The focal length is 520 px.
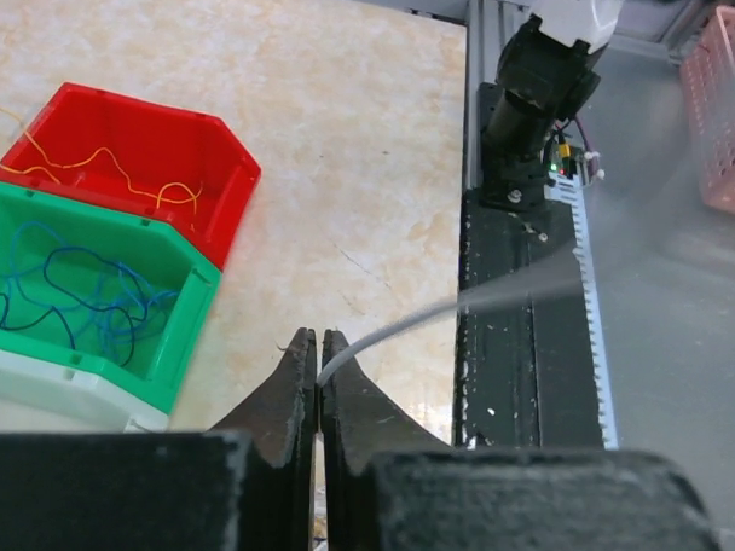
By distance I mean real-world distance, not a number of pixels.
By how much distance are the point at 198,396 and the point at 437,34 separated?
57.3 centimetres

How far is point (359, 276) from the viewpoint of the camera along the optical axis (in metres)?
0.48

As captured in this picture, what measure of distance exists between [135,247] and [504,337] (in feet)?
1.04

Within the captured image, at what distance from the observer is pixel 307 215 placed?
502mm

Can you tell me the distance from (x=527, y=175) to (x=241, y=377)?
36.6 centimetres

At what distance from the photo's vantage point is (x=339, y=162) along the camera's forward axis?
0.55 meters

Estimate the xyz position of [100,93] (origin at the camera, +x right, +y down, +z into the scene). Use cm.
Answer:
(-23.0, -15.7, 42.9)

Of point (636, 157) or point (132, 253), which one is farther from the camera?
point (636, 157)

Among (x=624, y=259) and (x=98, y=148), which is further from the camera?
(x=624, y=259)

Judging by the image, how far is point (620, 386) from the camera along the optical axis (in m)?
0.47

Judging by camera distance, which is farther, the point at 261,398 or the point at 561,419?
the point at 561,419

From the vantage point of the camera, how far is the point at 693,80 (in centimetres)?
71.2

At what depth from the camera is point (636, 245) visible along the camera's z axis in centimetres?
56.5

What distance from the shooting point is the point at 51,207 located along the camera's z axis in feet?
1.18

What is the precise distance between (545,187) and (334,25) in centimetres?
34.5

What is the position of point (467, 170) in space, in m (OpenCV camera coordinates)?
(0.107, -0.114, 0.580)

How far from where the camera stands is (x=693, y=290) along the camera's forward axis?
0.55m
